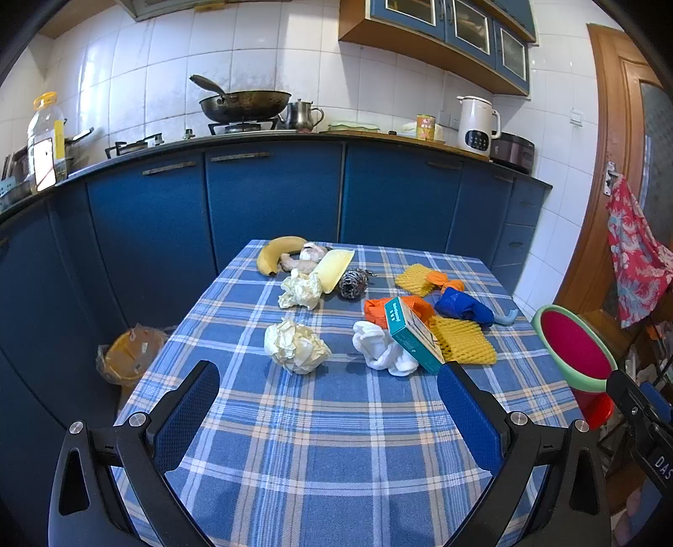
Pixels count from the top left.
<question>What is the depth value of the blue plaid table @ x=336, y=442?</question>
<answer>around 20.1 centimeters</answer>
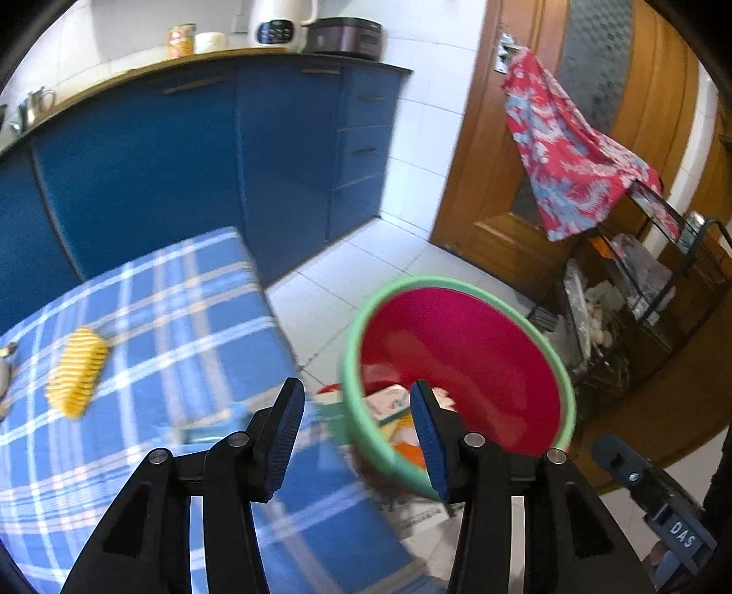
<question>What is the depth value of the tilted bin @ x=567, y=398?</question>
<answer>around 22.2 centimeters</answer>
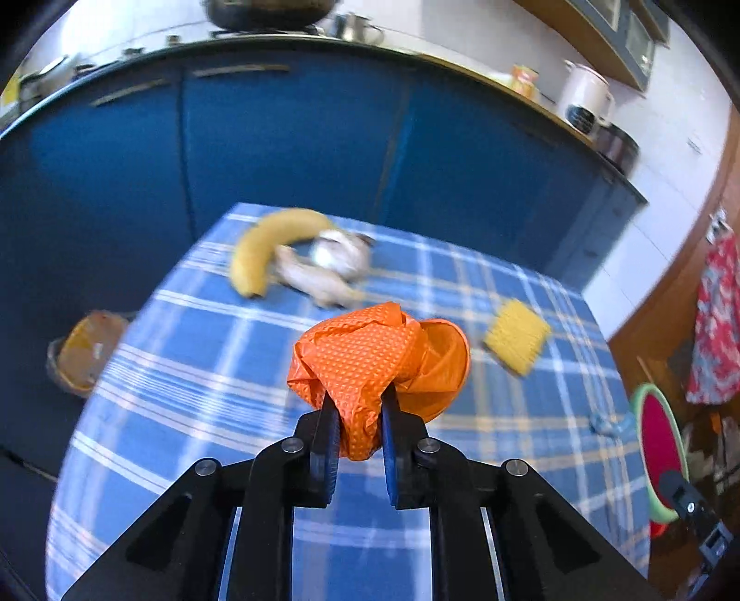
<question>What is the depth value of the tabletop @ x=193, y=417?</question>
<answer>around 15.7 centimeters</answer>
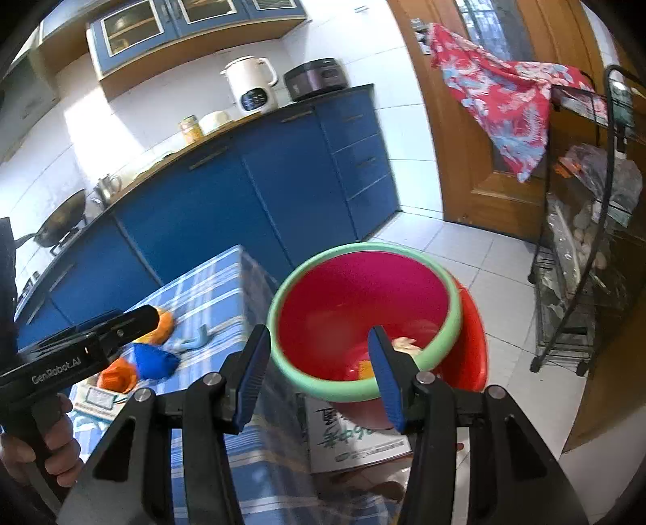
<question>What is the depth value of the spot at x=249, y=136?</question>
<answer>around 76.0 centimeters</answer>
